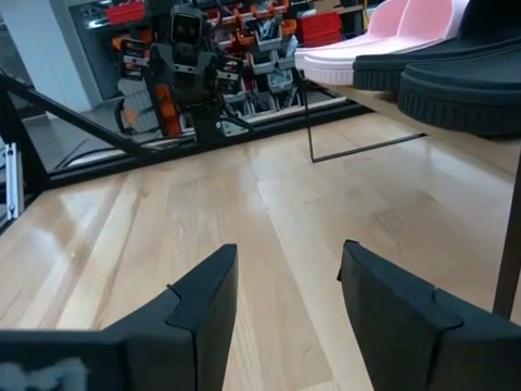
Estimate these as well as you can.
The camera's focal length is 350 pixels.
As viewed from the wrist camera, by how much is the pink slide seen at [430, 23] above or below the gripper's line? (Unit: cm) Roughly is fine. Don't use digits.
ten centimetres up
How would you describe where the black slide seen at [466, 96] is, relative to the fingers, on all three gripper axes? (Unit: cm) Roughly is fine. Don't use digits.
nine centimetres right, four centimetres up, eight centimetres forward
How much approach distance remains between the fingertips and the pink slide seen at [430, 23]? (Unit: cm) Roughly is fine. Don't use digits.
twenty-nine centimetres
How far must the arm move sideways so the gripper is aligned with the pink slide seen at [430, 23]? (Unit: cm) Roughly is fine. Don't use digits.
sixteen centimetres right
